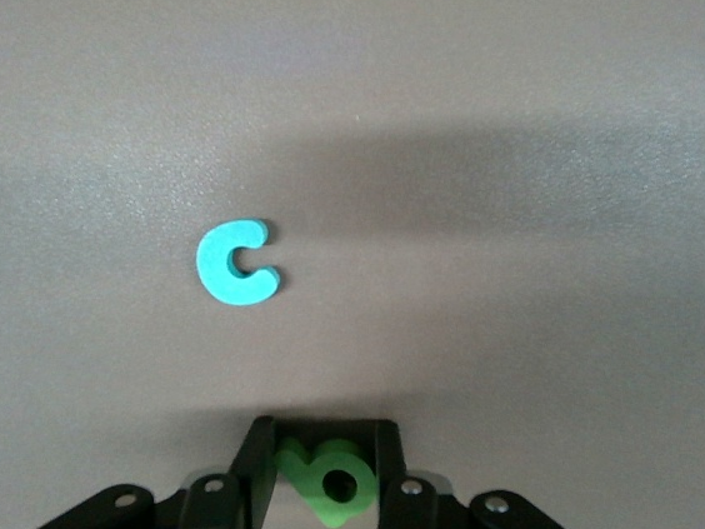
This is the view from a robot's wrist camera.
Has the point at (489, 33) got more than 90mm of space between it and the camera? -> yes
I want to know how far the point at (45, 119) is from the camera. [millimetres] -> Looks like 140mm.
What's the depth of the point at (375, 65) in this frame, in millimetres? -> The depth is 139mm.
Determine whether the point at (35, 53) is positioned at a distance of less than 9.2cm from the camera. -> no
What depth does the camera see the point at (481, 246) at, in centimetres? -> Somewhere near 14.8cm.
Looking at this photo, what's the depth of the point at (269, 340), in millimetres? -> Looks like 151mm.
